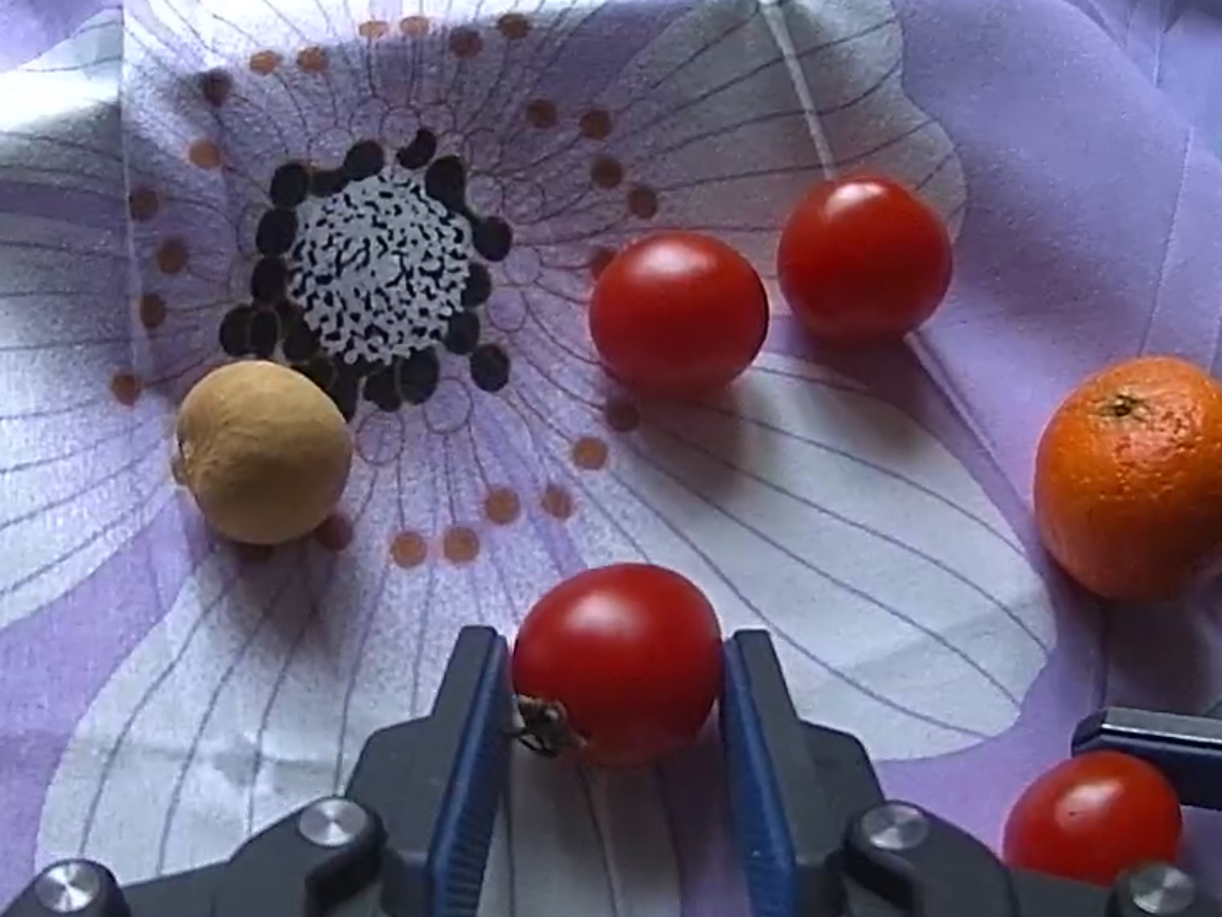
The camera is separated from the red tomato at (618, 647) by 4 inches.
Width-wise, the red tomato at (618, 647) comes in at 1 inch.
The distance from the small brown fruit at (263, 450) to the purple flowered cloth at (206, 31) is 3 inches.
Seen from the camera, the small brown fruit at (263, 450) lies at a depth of 5 inches.
